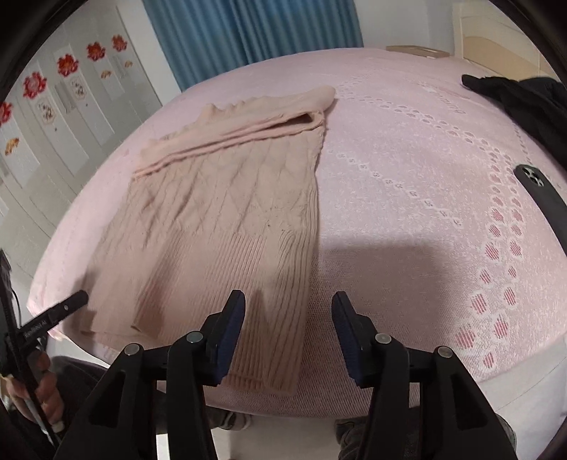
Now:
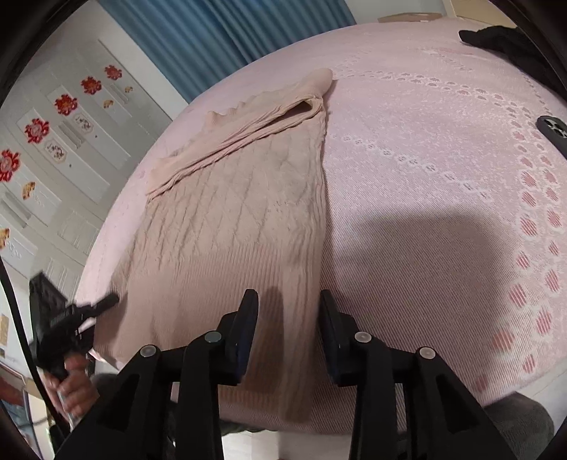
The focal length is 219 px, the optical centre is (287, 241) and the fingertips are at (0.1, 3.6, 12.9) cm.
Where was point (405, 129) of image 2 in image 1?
[395, 157]
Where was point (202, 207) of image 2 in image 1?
[193, 193]
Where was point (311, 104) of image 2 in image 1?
[313, 117]
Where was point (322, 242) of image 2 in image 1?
[311, 245]
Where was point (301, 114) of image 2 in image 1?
[301, 125]
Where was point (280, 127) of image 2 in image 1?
[280, 133]
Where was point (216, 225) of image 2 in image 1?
[206, 214]
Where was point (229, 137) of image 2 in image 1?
[227, 133]
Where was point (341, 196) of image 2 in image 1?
[331, 205]
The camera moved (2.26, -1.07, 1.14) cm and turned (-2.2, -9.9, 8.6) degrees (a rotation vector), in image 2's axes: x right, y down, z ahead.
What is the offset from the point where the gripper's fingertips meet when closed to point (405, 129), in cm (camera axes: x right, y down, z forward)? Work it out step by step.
Match in image 1: (395, 157)
Lens distortion: too large to triangulate
Depth ≈ 16.9 cm
Right of the camera ≈ 11.4 cm
Down from the camera ≈ -10.8 cm
Offset = (right, down, depth) − fingertips = (11.4, -10.8, 16.9) − (0.1, 3.6, 12.9) = (11.3, -14.4, 4.0) cm
If I closed now, would that point be between the fingertips? no
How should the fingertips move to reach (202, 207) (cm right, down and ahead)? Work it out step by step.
Match in image 1: (193, 193)
Lens distortion: too large to triangulate
Depth ≈ 23.7 cm
Right of the camera ≈ -9.8 cm
Down from the camera ≈ -3.9 cm
Offset = (right, down, depth) − fingertips = (-9.8, -3.9, 23.7) − (0.1, 3.6, 12.9) = (-9.9, -7.5, 10.8) cm
If I closed now, would that point be between the fingertips? no
